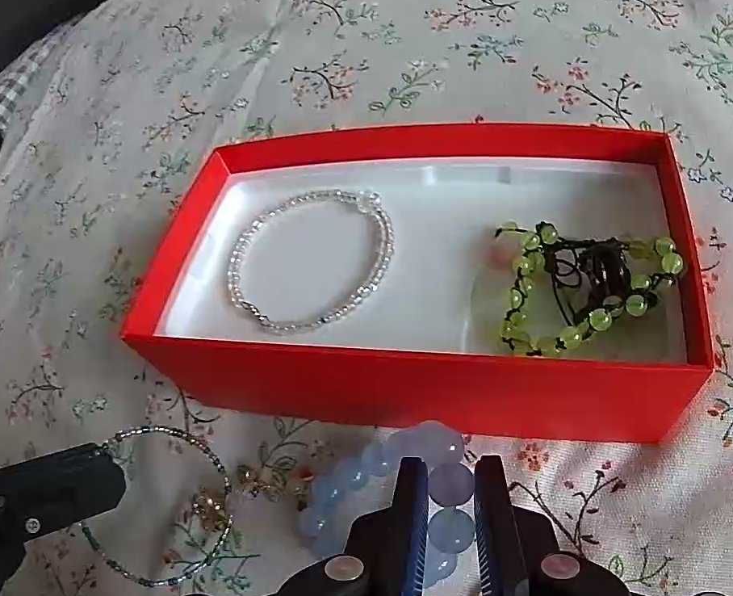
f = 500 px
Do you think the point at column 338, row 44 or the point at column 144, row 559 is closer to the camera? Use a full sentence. Of the point at column 338, row 44 and the point at column 144, row 559, nearest the camera position is the point at column 144, row 559.
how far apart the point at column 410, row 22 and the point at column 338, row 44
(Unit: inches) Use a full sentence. Measured point to point, the point at column 410, row 22 and the point at column 338, row 44 are 2.0 inches apart.
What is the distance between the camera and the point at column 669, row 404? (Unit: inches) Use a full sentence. The estimated depth of the point at column 669, row 404 from the camera is 4.5 inches.
